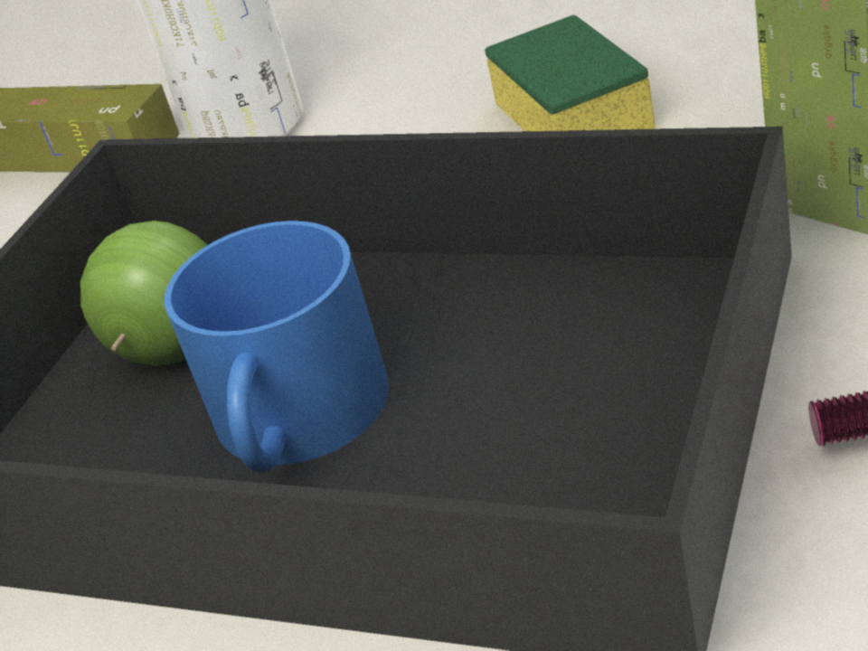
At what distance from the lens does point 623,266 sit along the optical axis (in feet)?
2.341

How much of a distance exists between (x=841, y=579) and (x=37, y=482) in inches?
12.55

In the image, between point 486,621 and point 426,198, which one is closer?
point 486,621

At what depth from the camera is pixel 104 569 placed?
590mm

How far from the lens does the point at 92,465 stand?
676 mm

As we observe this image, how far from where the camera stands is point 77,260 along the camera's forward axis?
767 millimetres

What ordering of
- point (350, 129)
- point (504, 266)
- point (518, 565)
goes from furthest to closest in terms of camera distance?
point (350, 129)
point (504, 266)
point (518, 565)

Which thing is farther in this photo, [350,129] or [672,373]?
[350,129]

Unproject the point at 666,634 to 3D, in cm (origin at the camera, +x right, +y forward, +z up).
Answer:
(8.3, 50.0, -11.1)

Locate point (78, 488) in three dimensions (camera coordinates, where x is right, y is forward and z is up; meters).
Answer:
(-0.142, 0.559, -0.065)

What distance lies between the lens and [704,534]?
506mm

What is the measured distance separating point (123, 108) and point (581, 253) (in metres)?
0.345

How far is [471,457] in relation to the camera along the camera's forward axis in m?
0.623

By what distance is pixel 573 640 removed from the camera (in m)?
0.519

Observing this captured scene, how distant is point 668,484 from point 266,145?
29.9 centimetres

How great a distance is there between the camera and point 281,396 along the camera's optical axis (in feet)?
2.040

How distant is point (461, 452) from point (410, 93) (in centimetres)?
36.3

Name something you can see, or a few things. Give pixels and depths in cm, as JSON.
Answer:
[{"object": "sponge", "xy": [569, 80], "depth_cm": 80.4}]
